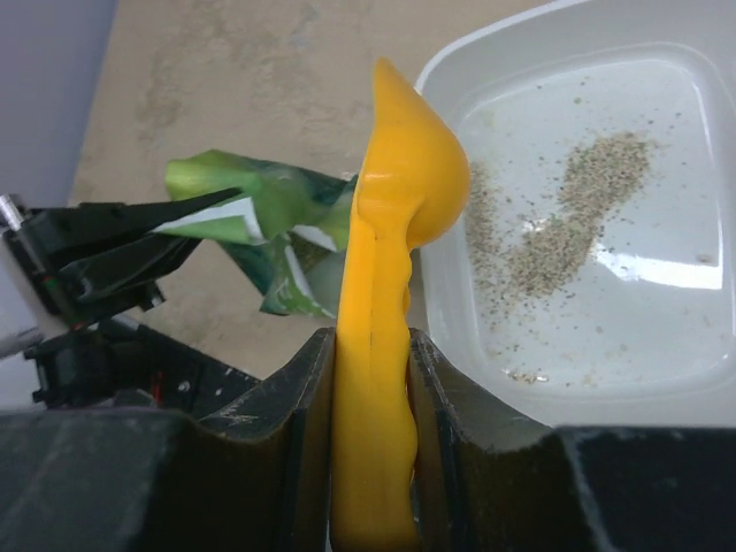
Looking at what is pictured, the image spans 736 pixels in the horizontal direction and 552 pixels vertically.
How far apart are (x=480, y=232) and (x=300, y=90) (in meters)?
0.290

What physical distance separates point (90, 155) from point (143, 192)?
0.135 m

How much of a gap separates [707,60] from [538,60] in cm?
13.9

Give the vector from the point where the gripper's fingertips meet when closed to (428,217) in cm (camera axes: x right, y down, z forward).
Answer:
(2.1, -4.2, 2.0)

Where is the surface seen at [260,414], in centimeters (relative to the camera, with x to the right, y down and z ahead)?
(-2.0, 2.3, 7.9)

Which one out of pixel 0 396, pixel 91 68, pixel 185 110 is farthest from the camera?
pixel 91 68

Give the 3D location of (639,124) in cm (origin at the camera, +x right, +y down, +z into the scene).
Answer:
(24.5, -14.7, 41.7)

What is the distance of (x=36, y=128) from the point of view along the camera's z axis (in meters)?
0.668

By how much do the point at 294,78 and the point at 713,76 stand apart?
0.438 m

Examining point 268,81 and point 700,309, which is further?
point 268,81

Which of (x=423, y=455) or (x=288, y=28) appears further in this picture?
(x=288, y=28)

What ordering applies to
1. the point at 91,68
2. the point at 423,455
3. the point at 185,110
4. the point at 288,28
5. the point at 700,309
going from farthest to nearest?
the point at 91,68 > the point at 185,110 > the point at 288,28 > the point at 700,309 > the point at 423,455

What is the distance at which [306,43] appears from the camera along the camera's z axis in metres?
0.560

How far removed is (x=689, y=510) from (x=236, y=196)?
307 millimetres

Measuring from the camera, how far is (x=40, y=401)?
1.561ft

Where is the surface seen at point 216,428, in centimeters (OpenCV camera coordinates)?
(-2.5, 2.3, 7.0)

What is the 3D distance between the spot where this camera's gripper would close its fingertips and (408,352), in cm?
2.3

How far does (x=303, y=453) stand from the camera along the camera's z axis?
72 mm

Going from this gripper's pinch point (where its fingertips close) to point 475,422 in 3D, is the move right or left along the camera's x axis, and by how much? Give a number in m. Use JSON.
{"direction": "right", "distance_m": 0.018}

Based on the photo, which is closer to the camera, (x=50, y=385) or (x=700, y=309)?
(x=700, y=309)

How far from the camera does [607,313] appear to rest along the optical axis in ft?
1.383

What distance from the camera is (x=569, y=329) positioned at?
434 mm

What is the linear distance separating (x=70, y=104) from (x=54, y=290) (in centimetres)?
62.1

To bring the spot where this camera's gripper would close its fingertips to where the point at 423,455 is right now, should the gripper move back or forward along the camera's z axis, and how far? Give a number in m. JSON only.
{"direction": "back", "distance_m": 0.054}

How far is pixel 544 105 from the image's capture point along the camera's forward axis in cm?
44.9

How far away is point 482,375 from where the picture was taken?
0.457 meters

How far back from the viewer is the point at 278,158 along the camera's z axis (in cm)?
56.7
